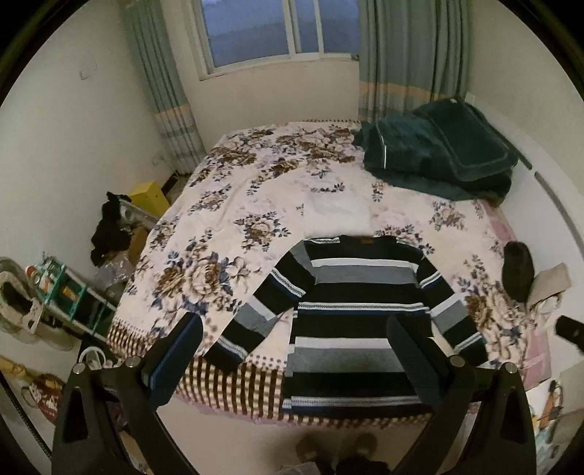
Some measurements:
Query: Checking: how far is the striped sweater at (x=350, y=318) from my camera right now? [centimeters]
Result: 62.3 cm
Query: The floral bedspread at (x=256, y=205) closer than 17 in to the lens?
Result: No
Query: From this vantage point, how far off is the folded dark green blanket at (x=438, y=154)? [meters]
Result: 0.816 m
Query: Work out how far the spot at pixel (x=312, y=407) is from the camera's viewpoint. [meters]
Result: 0.488 m
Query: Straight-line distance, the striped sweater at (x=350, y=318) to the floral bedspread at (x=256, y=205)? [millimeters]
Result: 616 mm
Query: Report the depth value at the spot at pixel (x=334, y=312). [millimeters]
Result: 640 mm
